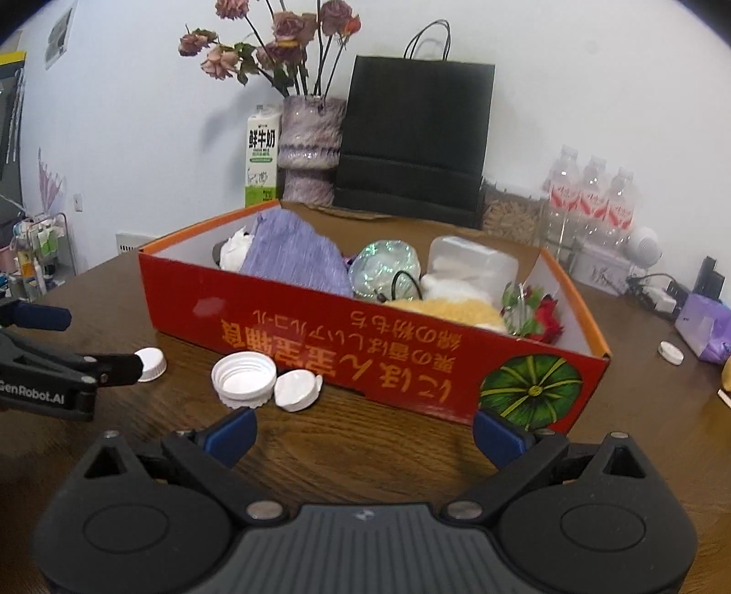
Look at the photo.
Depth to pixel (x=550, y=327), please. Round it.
about 9 inches

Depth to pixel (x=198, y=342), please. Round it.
about 9 inches

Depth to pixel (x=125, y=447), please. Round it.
about 3 inches

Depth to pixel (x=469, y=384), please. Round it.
about 7 inches

